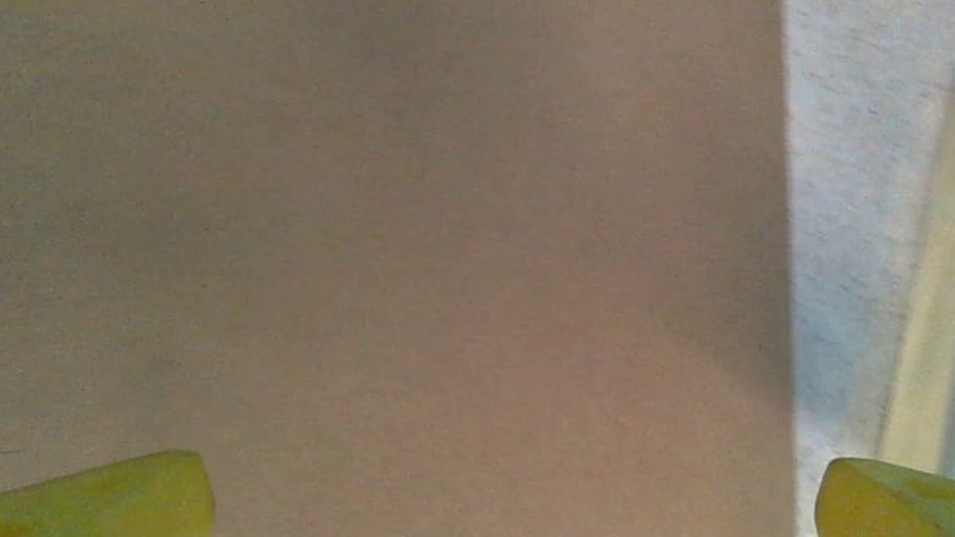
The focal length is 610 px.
fingers-to-plain brown board seen at (393, 195) vertical offset, gripper frame - Up: 1.1 centimetres.
the plain brown board seen at (393, 195) sideways distance from gripper - Left: 3.4 centimetres.
